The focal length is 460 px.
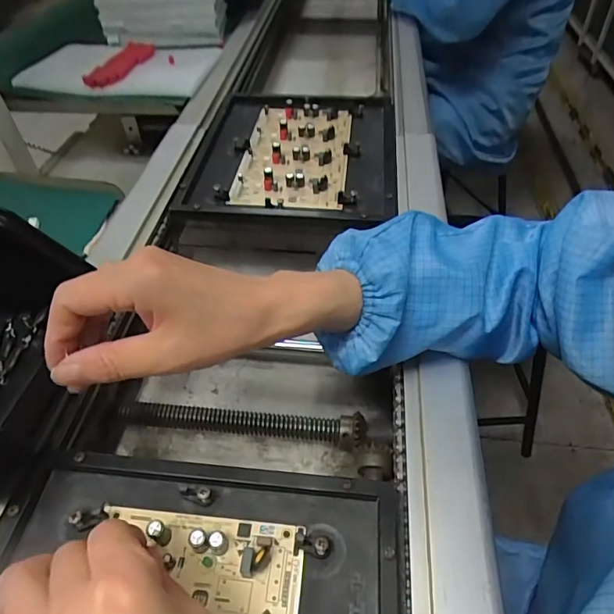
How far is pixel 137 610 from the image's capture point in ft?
0.581

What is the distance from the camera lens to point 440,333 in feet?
0.991

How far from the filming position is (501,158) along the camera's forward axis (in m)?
1.242

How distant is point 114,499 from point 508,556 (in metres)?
0.327

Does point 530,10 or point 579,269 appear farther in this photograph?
point 530,10

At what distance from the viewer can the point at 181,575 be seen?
26.3 cm

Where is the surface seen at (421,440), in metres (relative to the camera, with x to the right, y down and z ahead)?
(0.076, 0.089, 0.307)

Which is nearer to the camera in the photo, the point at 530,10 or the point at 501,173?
the point at 530,10

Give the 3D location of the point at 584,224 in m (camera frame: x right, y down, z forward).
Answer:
(0.164, -0.049, 0.273)

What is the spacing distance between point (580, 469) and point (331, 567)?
99.0 centimetres

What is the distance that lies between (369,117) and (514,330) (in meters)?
0.409

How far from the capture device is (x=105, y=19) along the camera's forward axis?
749mm

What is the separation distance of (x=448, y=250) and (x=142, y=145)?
62.6 centimetres

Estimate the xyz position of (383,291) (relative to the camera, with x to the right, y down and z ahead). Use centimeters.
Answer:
(4.7, -0.9, 28.2)

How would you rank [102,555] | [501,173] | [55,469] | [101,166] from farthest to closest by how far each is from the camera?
1. [501,173]
2. [101,166]
3. [55,469]
4. [102,555]

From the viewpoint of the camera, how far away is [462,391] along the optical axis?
327 millimetres

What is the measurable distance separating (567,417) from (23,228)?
1.111 m

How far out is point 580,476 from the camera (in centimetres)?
102.1

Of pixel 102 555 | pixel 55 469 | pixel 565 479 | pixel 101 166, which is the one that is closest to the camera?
pixel 102 555

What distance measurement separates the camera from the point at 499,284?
0.313 metres

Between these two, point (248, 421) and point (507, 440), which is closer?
point (248, 421)

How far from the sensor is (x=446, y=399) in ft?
1.064

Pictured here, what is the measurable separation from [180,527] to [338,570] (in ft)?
0.319
